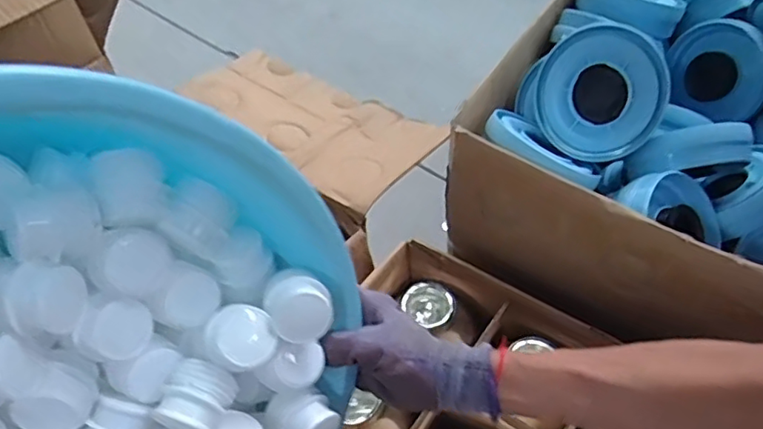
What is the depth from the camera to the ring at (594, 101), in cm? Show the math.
Edge pixels: (602, 22), (602, 164)
True size across the view ~ 14.8 cm
Size in pixels = 164 - 22 = 142 px
Focal length ~ 600 px
Depth = focal length * true size / size in pixels = 600 * 14.8 / 142 = 62.5 cm
